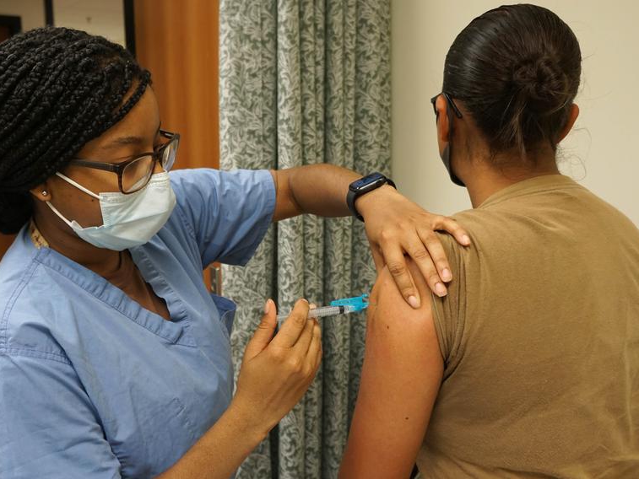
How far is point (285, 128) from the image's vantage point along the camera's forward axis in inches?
73.4

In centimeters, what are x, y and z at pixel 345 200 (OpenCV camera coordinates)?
(6, -9, 130)

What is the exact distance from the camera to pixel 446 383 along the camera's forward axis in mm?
875

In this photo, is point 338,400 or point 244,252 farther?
point 338,400

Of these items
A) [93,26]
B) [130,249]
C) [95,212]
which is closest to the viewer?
[95,212]

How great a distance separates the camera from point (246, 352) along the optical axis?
3.17 feet

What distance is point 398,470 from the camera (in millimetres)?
901

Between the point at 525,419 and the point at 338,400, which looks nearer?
the point at 525,419

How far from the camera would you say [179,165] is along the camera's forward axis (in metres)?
2.45

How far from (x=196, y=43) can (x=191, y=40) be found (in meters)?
0.05

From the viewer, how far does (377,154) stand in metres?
2.10

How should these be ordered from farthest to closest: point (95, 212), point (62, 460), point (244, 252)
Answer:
point (244, 252)
point (95, 212)
point (62, 460)

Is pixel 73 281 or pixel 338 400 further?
pixel 338 400

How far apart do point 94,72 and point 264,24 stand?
1038 mm

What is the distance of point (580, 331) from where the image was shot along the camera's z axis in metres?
0.84

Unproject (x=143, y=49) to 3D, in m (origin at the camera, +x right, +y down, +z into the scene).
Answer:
(-0.81, -0.88, 2.62)

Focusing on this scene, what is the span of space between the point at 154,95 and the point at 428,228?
0.55 meters

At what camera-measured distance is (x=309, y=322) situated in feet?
3.34

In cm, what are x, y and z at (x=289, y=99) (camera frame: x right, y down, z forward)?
(-10, -45, 184)

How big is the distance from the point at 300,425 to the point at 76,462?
1.26m

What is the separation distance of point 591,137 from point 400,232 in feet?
2.84

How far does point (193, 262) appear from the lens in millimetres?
1307

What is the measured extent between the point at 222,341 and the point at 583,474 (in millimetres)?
699
